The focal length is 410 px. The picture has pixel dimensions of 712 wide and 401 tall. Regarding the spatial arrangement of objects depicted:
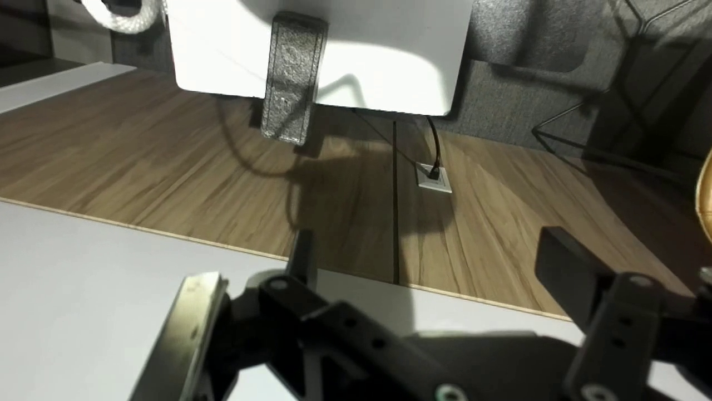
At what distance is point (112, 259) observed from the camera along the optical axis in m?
0.587

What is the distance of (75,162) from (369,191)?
1.933 ft

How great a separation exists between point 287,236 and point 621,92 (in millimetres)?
1158

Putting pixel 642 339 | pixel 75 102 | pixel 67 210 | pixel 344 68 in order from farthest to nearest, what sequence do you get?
1. pixel 75 102
2. pixel 67 210
3. pixel 344 68
4. pixel 642 339

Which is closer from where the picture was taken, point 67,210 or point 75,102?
point 67,210

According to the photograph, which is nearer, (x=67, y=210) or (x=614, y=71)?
(x=67, y=210)

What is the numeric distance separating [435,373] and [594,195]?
45.69 inches

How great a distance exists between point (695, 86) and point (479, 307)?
1.154 metres

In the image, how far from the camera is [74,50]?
1.446m

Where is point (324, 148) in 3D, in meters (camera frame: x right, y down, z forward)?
(-0.081, -0.133, 1.057)

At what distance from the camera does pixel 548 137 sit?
1325 mm

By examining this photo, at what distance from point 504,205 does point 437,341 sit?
0.893 meters

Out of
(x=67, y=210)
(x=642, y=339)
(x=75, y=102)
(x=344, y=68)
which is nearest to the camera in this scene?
(x=642, y=339)

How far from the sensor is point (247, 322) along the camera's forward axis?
111mm

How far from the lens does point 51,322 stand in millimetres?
481

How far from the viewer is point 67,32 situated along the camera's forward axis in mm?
1423

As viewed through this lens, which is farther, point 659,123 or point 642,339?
point 659,123

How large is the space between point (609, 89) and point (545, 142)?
235 mm

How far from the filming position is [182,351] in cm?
8.7

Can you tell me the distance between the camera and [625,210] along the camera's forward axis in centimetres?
99.8

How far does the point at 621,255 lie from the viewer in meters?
0.812

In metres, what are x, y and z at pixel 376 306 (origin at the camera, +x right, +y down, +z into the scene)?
(0.030, 0.154, 0.592)

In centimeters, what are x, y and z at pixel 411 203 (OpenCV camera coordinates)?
(11.9, 0.5, 87.3)
